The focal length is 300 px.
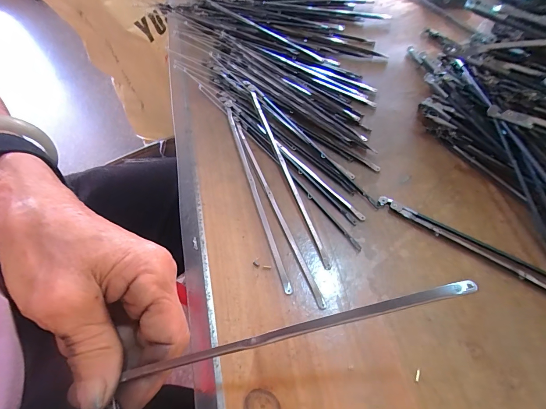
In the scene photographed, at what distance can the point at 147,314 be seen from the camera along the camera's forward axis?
151 mm

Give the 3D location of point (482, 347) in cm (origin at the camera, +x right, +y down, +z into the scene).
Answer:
(12.3, 8.4, 17.4)

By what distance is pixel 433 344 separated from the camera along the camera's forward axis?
0.582ft

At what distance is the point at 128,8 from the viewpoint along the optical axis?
642 millimetres

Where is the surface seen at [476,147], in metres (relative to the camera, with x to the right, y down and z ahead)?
(0.159, -0.045, 0.233)

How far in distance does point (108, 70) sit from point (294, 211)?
2.899 feet

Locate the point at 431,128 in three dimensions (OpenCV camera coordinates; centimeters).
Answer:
(13.7, -6.6, 25.5)

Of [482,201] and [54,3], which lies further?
[54,3]

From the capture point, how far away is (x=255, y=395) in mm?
170

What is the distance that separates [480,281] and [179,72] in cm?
32.1

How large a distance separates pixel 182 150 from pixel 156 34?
0.58 m

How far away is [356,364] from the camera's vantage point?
6.89 inches

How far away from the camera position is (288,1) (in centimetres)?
35.5

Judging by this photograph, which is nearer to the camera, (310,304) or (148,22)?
(310,304)

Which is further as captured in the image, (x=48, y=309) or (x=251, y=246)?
(x=251, y=246)

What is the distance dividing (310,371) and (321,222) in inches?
3.88

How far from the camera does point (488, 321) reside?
0.18 meters

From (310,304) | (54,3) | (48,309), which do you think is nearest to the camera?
(48,309)

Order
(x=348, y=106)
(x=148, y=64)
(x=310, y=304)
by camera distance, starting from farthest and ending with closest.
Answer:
(x=148, y=64)
(x=348, y=106)
(x=310, y=304)

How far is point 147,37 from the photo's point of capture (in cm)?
69.0

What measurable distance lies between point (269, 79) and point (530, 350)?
28.7cm

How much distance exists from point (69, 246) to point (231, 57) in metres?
0.25

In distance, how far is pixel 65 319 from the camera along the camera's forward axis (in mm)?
138
